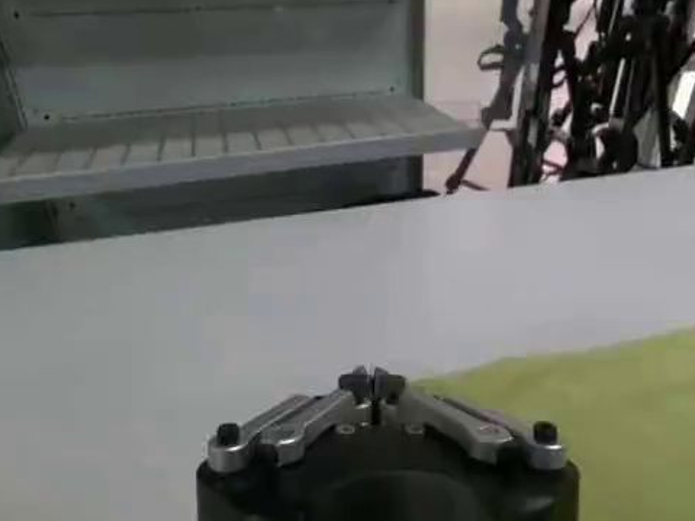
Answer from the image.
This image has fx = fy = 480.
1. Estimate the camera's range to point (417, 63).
115.7 centimetres
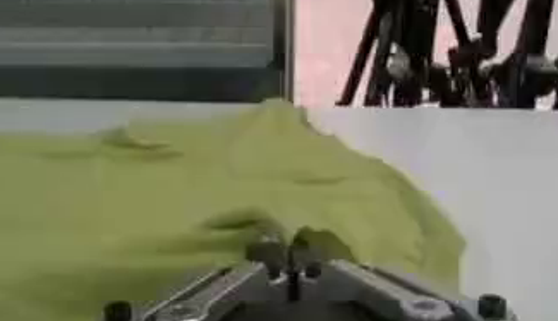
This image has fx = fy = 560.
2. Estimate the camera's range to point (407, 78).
97.7 centimetres
